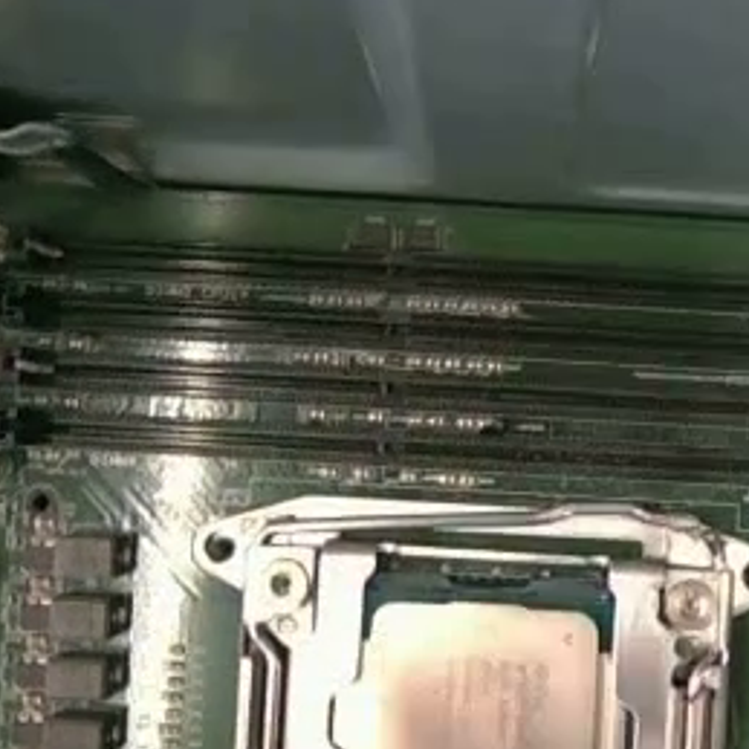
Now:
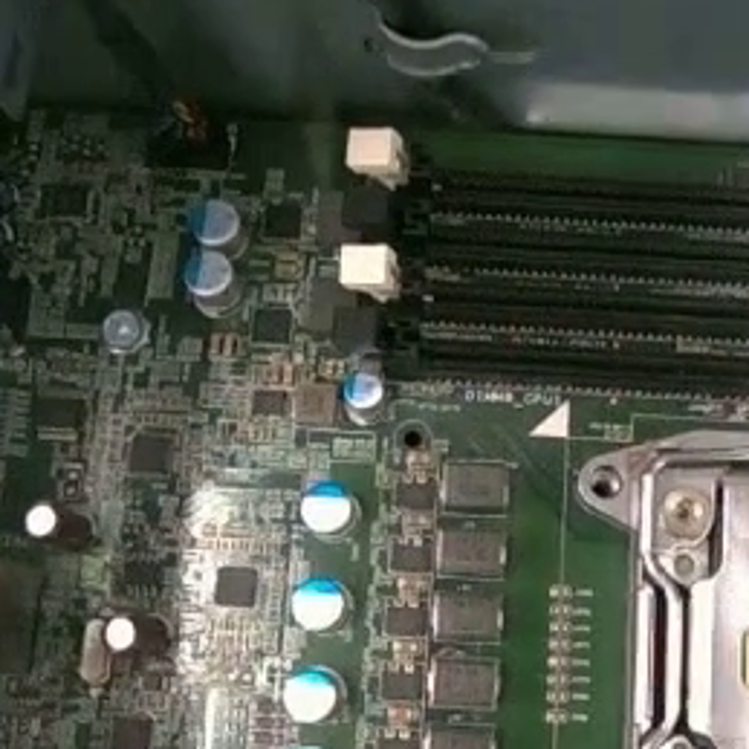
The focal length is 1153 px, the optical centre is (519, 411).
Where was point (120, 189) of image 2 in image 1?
out of view
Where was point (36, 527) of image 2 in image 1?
out of view
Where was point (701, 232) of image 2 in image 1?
[325, 294]
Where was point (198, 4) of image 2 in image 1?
out of view
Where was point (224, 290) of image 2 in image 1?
out of view
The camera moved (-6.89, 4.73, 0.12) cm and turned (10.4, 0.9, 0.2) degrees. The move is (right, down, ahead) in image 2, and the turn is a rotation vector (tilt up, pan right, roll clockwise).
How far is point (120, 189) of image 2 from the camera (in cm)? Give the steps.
In image 1: out of view, so can't triangulate
Estimated depth ≈ 19.9 cm
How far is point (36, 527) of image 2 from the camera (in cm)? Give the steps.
In image 1: out of view, so can't triangulate
Estimated depth ≈ 17.4 cm
